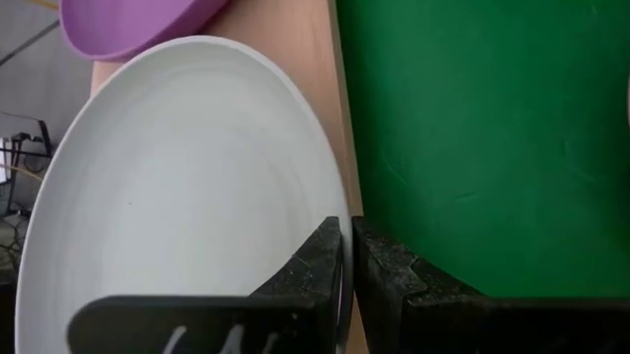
If I'm looking through this camera, how far away is point [441, 211]? Answer: Around 14.0 centimetres.
Point [521, 279] is how far from the camera? Answer: Around 12.1 centimetres.
Depth of point [196, 44] from the viewer? Answer: Around 13.7 centimetres.
In the actual world, point [392, 207] is how far from point [521, 279]? Answer: Around 5.8 centimetres.
depth from camera for point [392, 207] Answer: Around 15.1 centimetres.
